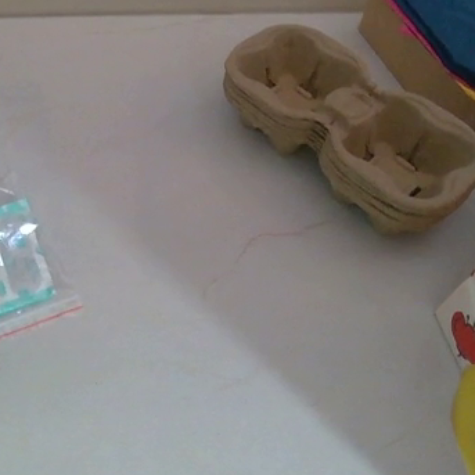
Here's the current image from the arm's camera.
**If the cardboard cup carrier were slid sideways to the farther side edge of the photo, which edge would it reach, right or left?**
left

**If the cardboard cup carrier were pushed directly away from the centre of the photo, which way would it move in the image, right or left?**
right

